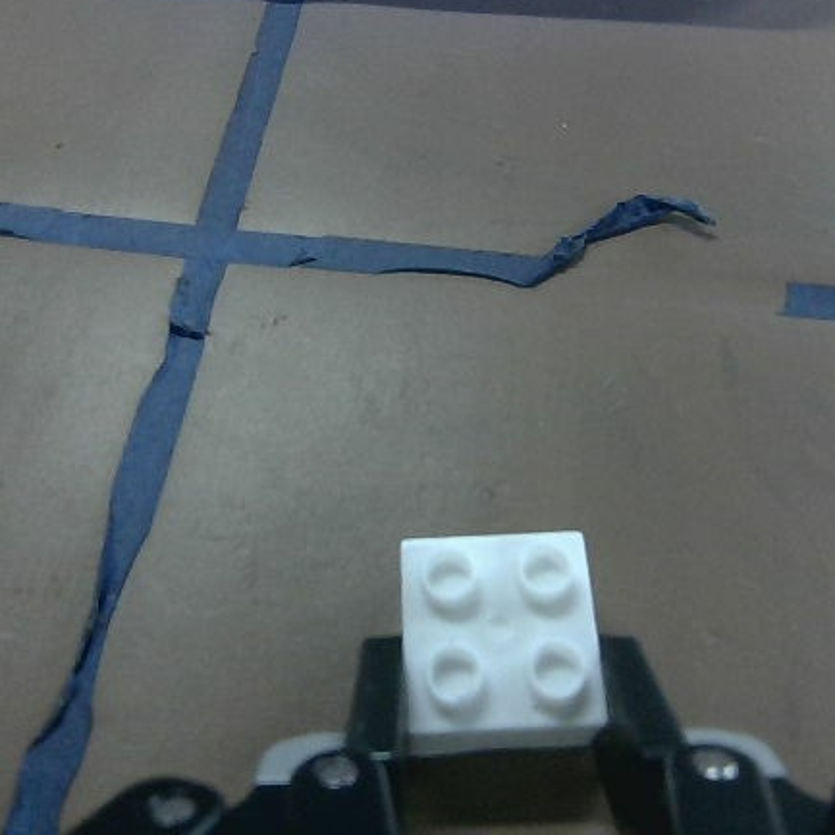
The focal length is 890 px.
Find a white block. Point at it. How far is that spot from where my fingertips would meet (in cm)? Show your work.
Where the fingertips would meet: pixel (501, 701), depth ≈ 16.0 cm
White block: pixel (500, 627), depth ≈ 14.2 cm
Ahead = object depth - fingertip depth = 14.2 - 16.0 = -1.8 cm
Right of the fingertips ≈ -0.1 cm
Down from the fingertips ≈ -1.8 cm
Straight-line distance = √(ahead² + right² + down²) = √((-1.8)² + (-0.1)² + (-1.8)²) = 2.5 cm
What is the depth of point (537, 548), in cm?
14.7
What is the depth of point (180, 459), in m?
0.180
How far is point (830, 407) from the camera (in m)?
0.190
